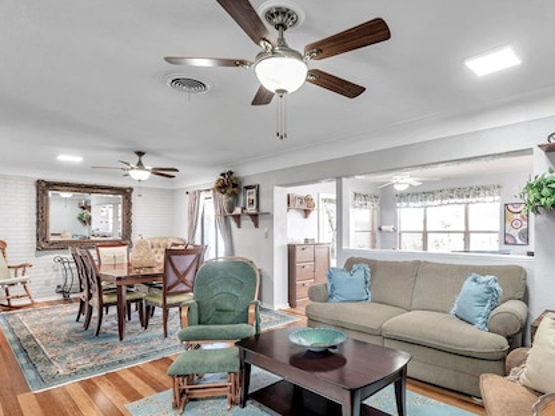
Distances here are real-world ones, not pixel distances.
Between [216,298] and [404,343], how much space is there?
1720 millimetres

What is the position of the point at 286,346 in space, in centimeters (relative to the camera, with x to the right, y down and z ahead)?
(7, 98, 243)

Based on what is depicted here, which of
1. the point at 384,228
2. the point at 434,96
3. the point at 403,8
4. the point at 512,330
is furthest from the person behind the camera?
the point at 384,228

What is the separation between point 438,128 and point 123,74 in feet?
9.63

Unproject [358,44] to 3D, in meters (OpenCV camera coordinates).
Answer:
(0.41, -0.79, 1.75)

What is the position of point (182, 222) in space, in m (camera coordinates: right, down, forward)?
(-2.18, 0.36, 8.65)

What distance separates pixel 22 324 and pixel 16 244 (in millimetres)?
2556

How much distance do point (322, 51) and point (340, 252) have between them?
130 inches

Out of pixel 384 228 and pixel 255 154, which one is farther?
pixel 384 228

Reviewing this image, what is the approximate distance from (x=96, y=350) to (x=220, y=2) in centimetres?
376

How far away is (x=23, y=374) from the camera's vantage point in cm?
336

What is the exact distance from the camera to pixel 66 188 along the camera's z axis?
7571 mm

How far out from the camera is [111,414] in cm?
254

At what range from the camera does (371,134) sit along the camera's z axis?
4242 millimetres

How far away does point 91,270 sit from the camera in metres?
4.51

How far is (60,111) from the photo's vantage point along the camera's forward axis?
3.78m

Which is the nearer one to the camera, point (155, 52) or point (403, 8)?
point (403, 8)

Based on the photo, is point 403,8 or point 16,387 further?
point 16,387

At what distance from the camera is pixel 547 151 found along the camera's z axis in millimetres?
2795

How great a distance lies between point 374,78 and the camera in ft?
8.95

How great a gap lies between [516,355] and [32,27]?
11.4ft

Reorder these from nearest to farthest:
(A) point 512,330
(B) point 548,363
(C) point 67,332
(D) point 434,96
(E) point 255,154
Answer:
(B) point 548,363 → (A) point 512,330 → (D) point 434,96 → (C) point 67,332 → (E) point 255,154

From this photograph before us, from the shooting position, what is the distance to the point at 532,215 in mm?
2988
